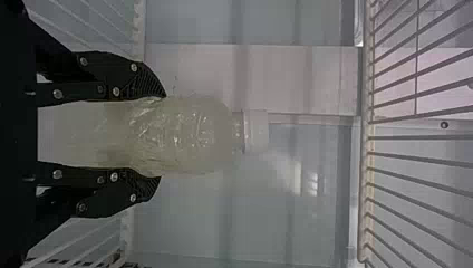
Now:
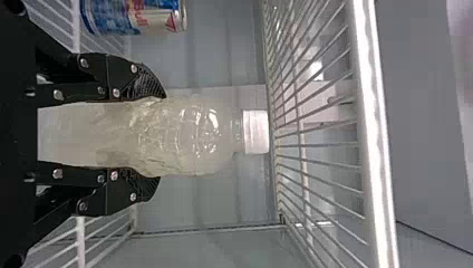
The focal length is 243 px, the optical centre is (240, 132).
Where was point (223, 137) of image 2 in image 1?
moved
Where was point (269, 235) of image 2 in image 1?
out of view
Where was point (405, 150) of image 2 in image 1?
out of view
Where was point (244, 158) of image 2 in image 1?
[307, 167]
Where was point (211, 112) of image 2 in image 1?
moved
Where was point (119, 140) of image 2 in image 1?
moved
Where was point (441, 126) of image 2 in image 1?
out of view
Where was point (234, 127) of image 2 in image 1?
moved
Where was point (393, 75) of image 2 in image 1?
out of view
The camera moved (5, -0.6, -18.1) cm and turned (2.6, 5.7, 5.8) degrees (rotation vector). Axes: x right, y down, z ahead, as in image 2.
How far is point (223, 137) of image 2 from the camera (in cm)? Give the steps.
Match in image 1: it moved, so can't triangulate
Depth by eye ≈ 15.5 cm
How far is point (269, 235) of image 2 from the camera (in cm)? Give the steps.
Match in image 1: out of view, so can't triangulate
Depth by eye ≈ 41.7 cm
